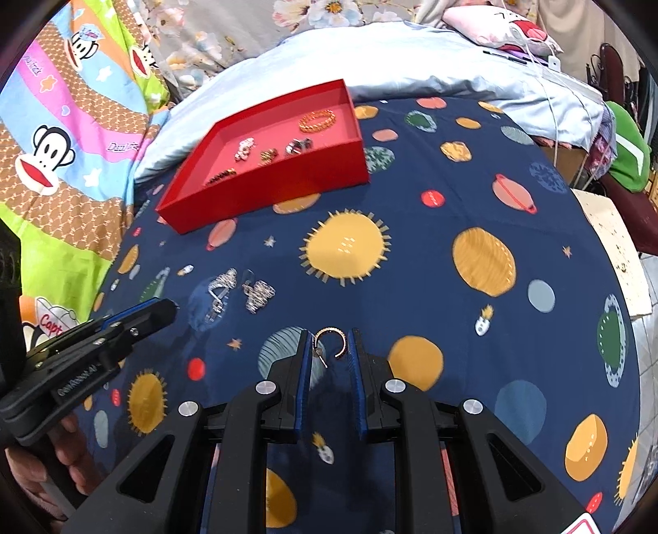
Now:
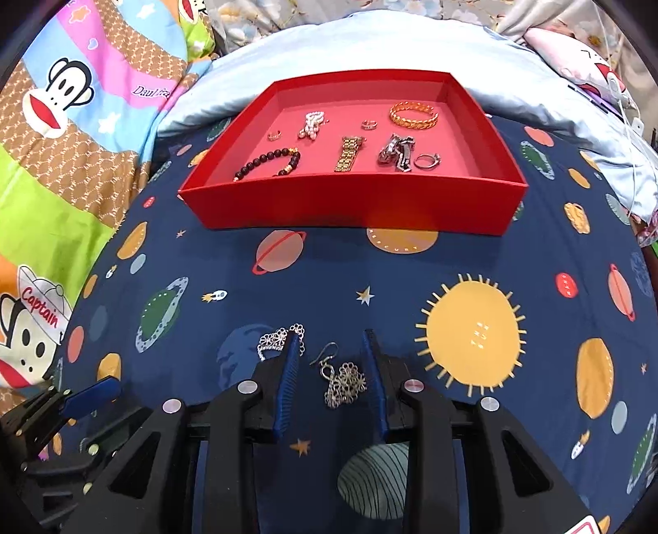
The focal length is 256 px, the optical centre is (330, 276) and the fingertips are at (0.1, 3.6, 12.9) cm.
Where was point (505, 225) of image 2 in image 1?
[367, 173]
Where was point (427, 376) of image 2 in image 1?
[310, 278]
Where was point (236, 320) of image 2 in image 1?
[197, 280]
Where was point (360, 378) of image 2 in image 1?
[267, 289]
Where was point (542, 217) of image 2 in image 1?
[413, 159]
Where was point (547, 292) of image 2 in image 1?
[413, 207]
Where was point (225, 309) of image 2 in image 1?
[192, 276]
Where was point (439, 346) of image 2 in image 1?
[316, 258]
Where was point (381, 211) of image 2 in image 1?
[280, 190]
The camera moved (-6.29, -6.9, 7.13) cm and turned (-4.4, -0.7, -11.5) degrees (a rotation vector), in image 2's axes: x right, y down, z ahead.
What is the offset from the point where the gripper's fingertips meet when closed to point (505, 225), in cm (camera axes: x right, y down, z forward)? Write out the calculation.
In image 1: (367, 173)
Lens distortion: too large to triangulate
Depth ≈ 14.0 cm
Right of the camera ≈ 11.8 cm
Down from the camera ≈ -3.4 cm
From the fingertips = (right, down, depth) − fingertips = (11.8, -3.4, 14.0) − (0.1, 3.6, 12.9) = (11.7, -7.0, 1.1) cm
Would closing now pinch that exact spot? no
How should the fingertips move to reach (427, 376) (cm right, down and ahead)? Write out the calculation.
In image 1: (310, 278)
Lens distortion: too large to triangulate
Depth ≈ 12.0 cm
Right of the camera ≈ 5.1 cm
Down from the camera ≈ 5.2 cm
From the fingertips = (right, down, depth) − fingertips = (5.1, 5.2, 12.0) − (0.1, 3.6, 12.9) = (5.0, 1.6, -0.9) cm
Would closing now pinch that exact spot? no
